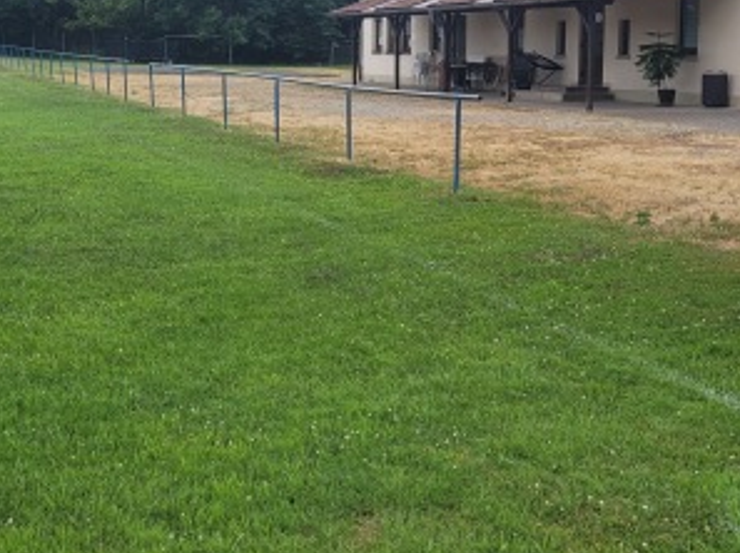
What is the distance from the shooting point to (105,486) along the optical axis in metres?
3.97

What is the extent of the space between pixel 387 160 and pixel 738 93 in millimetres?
12451

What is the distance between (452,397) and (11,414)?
6.28 feet

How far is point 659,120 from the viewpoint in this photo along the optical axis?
19672 millimetres

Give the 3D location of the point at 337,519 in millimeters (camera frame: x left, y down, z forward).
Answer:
(105, 827, 3698)

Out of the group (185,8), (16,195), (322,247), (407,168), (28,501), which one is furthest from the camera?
(185,8)

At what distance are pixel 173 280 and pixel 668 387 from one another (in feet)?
11.5

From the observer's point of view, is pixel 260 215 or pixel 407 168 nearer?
pixel 260 215

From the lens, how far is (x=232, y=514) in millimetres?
3725

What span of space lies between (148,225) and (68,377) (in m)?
3.99

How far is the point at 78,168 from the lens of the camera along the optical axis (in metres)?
12.6

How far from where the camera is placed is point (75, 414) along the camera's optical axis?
4.68 meters

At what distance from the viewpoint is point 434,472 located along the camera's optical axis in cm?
405

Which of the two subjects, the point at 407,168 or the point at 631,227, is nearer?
the point at 631,227

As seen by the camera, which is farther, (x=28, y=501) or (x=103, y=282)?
(x=103, y=282)

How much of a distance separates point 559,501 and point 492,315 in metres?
2.52

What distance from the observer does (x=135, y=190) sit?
429 inches

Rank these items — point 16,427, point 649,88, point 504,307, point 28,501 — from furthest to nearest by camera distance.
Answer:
point 649,88, point 504,307, point 16,427, point 28,501

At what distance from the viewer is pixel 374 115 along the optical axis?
2156 cm

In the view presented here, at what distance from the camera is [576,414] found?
4.63 meters

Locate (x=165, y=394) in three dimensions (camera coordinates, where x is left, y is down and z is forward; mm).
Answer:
(925, 530, 4921)

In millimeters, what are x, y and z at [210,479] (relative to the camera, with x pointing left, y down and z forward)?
(582, 742, 4005)

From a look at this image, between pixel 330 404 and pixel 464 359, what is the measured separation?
940mm
